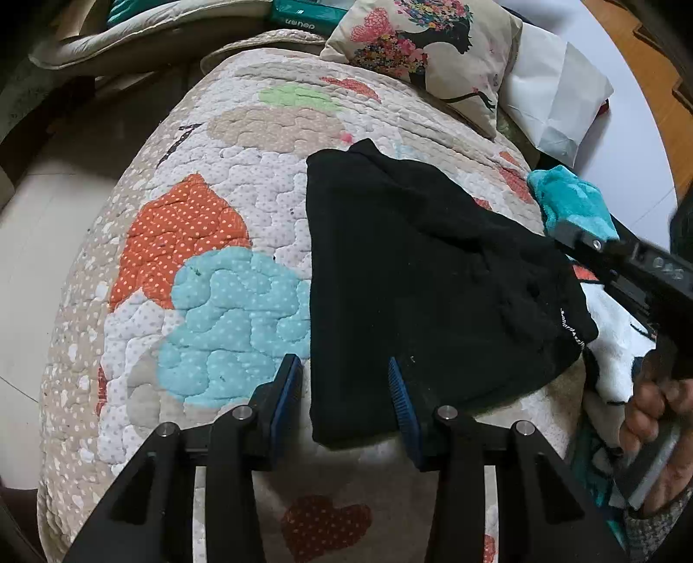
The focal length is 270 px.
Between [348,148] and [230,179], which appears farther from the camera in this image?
[348,148]

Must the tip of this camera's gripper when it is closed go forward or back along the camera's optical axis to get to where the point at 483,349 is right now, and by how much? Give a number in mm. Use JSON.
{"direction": "forward", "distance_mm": 30}

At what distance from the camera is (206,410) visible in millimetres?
98

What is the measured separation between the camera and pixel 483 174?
1.107ft

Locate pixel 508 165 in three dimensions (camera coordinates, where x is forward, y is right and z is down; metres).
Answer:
(0.376, 0.293, -0.228)

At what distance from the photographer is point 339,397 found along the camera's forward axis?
116 millimetres

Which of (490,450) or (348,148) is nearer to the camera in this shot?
(490,450)

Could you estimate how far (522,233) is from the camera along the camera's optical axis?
0.250 metres

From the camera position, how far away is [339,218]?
160 millimetres

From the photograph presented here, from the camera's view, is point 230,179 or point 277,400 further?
point 230,179

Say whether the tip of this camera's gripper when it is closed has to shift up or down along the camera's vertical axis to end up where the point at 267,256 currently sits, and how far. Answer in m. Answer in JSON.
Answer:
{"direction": "up", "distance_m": 0.054}

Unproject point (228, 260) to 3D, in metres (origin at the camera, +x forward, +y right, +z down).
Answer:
(0.135, -0.064, -0.017)

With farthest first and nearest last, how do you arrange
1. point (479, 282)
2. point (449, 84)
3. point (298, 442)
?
point (449, 84)
point (479, 282)
point (298, 442)

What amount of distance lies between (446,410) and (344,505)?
7.6 cm

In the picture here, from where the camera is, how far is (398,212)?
180 millimetres

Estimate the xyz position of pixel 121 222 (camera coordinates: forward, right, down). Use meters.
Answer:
(0.128, -0.152, -0.047)

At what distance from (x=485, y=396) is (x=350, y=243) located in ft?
0.434

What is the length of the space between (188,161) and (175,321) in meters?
0.126

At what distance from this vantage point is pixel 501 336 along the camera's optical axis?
173 mm

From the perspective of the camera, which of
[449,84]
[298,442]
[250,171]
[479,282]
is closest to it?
[298,442]

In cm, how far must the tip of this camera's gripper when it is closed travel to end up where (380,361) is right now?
1.8

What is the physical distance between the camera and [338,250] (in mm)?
151

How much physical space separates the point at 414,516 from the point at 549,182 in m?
0.509

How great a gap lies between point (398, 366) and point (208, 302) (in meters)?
0.096

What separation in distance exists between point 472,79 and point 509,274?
1.355 ft

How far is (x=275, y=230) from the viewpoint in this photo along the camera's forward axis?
154 mm

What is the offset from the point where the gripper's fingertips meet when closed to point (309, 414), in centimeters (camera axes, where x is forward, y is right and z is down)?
(-1.7, -1.7, 2.2)
